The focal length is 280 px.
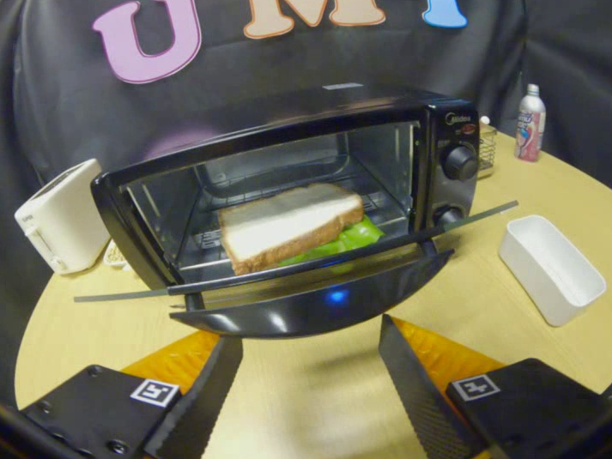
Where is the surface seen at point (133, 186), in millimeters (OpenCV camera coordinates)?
(-142, -38, 198)

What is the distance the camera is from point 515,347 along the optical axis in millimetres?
190

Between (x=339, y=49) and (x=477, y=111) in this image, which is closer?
(x=477, y=111)

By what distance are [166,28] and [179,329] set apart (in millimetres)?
697

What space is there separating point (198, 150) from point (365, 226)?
14.2 cm

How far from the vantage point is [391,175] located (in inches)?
11.22

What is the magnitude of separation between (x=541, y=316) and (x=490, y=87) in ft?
2.754

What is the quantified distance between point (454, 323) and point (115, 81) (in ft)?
2.779

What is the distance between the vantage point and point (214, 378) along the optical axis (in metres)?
0.094

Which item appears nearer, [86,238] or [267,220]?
[267,220]

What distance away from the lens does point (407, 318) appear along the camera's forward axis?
0.250 m

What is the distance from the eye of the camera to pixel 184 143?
0.618 feet

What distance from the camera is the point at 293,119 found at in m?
0.187

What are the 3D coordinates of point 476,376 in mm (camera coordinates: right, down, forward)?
(56, 58, 68)

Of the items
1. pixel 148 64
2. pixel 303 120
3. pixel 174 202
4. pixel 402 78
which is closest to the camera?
pixel 303 120

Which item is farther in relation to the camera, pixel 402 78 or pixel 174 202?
pixel 402 78

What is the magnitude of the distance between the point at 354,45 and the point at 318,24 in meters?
0.109

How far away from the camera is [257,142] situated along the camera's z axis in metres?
0.184

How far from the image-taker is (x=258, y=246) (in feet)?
0.662

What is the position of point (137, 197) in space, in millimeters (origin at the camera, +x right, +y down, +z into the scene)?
(-142, -28, 206)

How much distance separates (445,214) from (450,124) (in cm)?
10.5

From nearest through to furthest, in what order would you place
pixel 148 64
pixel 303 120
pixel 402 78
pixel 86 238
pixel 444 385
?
1. pixel 444 385
2. pixel 303 120
3. pixel 86 238
4. pixel 148 64
5. pixel 402 78

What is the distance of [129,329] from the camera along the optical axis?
0.276 m
